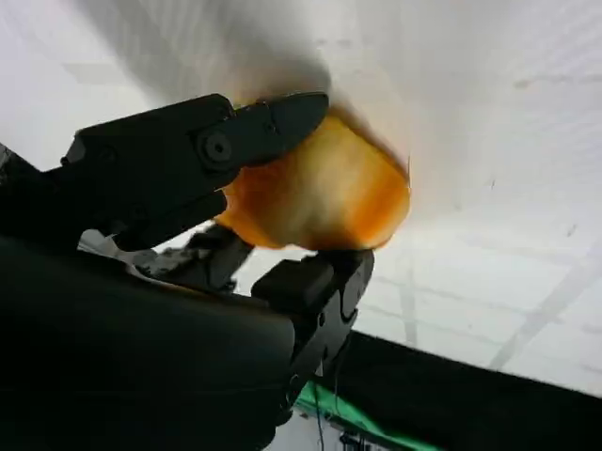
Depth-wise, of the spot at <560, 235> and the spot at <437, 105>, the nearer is the spot at <437, 105>.
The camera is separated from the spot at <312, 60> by 126 mm.
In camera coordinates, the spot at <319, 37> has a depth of 117 mm.
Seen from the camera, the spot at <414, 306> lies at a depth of 299 mm.
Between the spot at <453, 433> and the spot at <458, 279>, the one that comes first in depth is the spot at <458, 279>.
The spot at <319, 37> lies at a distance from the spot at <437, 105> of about 45 mm.
